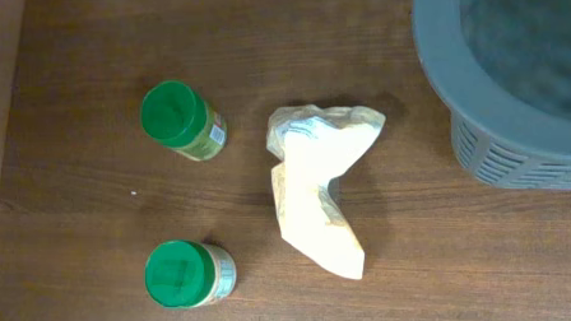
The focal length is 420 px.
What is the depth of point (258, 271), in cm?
46.7
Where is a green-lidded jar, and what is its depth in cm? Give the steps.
Pixel: (182, 122)
Endpoints: (148, 93), (218, 151)
Apparent size = sqrt((218 - 148)^2 + (151 - 93)^2) = 91 px
True size ≈ 9.6 cm
Depth = focal length * true size / apparent size = 420 * 9.6 / 91 = 44.3 cm
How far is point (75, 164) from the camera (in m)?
0.55
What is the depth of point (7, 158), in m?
0.57
